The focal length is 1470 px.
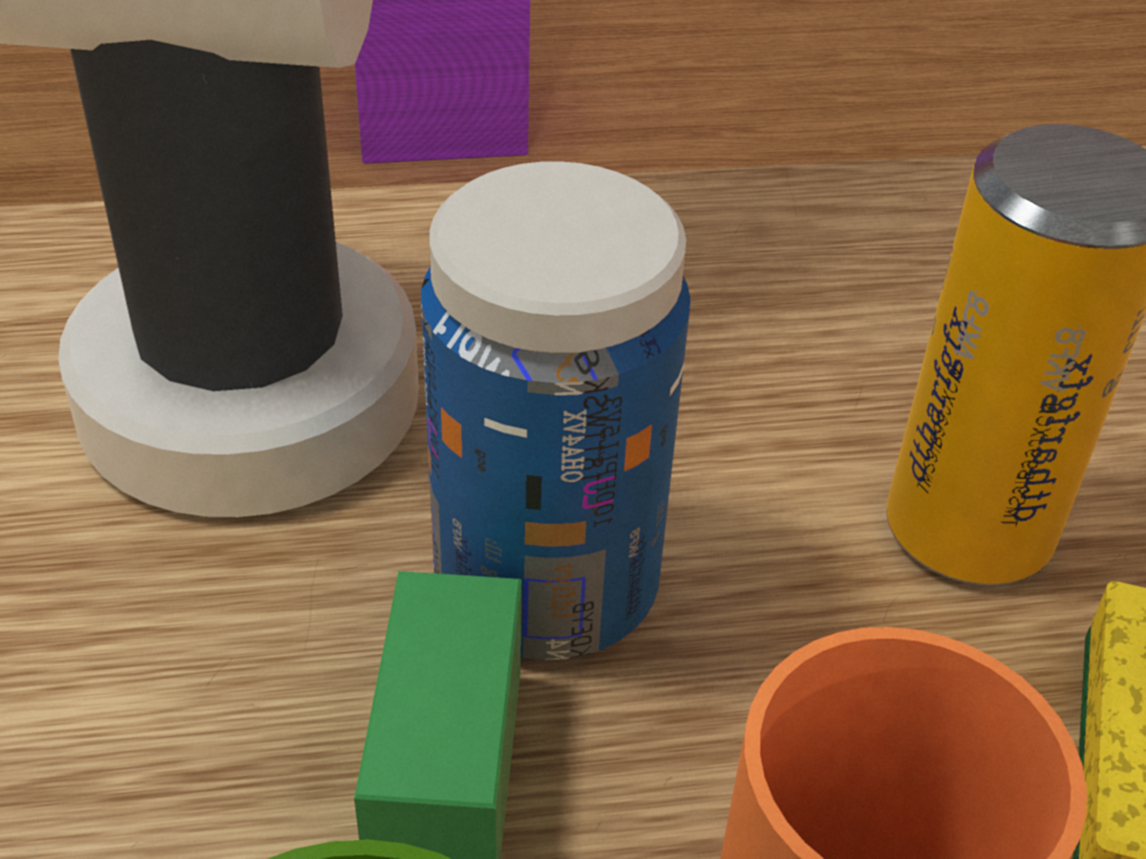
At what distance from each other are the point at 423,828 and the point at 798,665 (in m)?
0.103

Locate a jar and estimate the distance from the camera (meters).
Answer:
(555, 393), 0.347 meters

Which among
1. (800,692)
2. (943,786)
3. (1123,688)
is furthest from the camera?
(1123,688)

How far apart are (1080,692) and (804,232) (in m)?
0.228

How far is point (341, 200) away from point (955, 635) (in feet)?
0.974

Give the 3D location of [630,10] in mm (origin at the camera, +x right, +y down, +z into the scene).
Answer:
(86, -626, 2199)

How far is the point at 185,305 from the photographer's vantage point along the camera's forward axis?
1.407ft

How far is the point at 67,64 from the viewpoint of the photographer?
202.9cm

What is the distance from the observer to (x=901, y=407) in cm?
50.8

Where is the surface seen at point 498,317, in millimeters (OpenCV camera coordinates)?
(-17, -26, 339)

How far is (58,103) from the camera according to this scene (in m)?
1.955

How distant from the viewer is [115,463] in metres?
0.453

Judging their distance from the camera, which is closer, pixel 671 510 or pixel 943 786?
pixel 943 786

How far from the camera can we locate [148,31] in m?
0.364

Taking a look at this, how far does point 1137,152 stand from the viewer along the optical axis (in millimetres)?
382

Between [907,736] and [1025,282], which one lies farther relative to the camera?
[1025,282]

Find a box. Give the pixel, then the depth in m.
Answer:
(443,716), 0.356 m

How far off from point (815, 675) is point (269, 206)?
0.205 m

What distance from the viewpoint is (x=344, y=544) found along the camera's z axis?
1.488 feet
